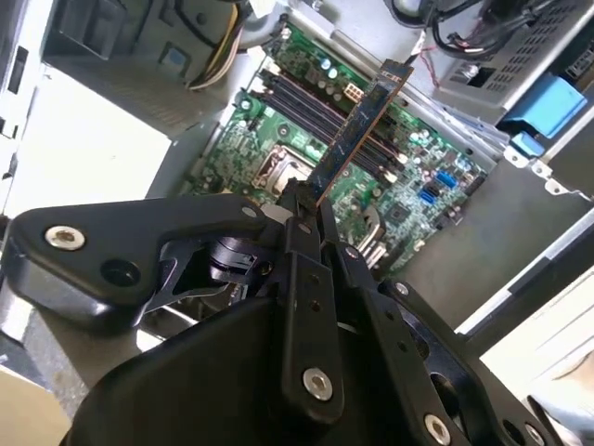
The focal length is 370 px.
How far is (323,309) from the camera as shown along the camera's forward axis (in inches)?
3.25

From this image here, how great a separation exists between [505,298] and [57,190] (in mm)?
311

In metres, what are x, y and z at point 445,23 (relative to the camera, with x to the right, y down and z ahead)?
(0.130, -0.172, 0.315)

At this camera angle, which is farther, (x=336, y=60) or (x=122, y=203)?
(x=336, y=60)

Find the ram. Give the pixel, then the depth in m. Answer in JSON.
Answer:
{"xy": [359, 128], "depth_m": 0.145}

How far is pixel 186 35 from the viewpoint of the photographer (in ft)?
1.10

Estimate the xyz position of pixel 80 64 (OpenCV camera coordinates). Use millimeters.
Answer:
(-139, -102, 235)

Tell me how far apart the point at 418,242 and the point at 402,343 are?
337 millimetres

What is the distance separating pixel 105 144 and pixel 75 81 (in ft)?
0.13

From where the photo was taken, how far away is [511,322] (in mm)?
252

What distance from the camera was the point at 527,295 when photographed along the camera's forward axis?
243mm

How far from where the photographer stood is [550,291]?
23.9cm

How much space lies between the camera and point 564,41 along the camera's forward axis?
20.0cm

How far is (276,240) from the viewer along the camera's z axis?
0.12m

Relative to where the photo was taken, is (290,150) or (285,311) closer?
(285,311)

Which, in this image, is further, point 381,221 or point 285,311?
point 381,221

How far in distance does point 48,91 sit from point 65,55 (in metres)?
0.03

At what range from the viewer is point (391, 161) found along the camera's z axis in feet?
1.16
